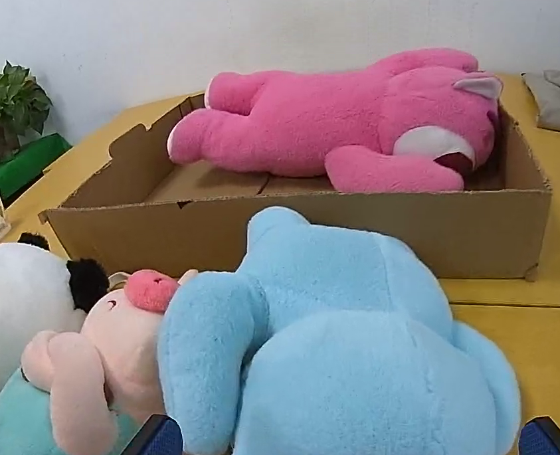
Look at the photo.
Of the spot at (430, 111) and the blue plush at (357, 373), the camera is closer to the blue plush at (357, 373).
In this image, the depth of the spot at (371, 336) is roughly 0.14 metres.
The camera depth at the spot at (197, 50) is 1.02 metres.
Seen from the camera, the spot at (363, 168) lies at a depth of 0.36 metres.
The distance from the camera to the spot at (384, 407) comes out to 0.12 metres.
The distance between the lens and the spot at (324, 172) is 0.43 metres.
